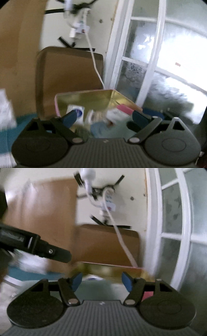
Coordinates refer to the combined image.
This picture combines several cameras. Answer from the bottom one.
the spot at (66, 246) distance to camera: 43.6 cm
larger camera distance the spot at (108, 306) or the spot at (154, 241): The spot at (154, 241)
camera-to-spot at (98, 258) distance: 43.3 cm
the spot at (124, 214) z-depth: 44.2 cm
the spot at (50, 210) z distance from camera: 40.3 cm
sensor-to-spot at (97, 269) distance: 37.5 cm
